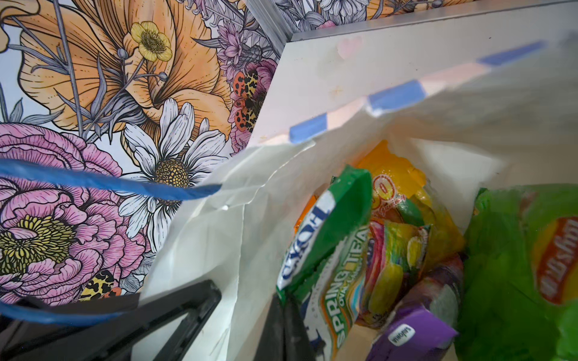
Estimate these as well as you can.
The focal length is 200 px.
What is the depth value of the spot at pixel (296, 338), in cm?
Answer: 6.6 cm.
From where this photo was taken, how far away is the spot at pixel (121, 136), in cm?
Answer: 37.5 cm.
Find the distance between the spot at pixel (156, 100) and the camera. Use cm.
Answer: 39.8 cm.
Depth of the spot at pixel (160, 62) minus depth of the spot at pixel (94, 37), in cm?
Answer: 7.0 cm.
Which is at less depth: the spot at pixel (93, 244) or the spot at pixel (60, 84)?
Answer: The spot at pixel (60, 84).
